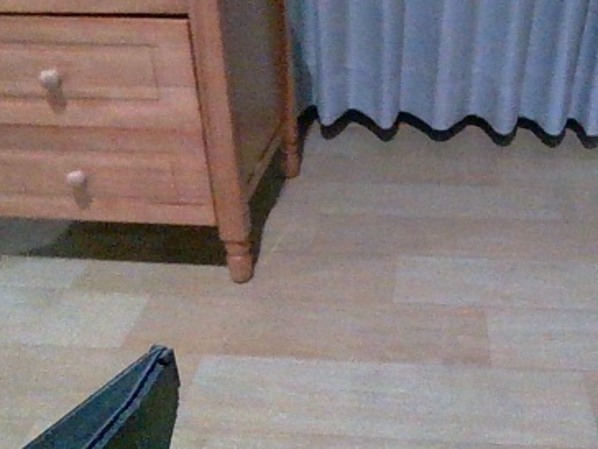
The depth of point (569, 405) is 30 in.
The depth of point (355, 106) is 48 in.
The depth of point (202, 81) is 32 in.
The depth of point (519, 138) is 55 in.
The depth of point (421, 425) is 30 in.
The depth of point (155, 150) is 34 in.
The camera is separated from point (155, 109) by 33 in.
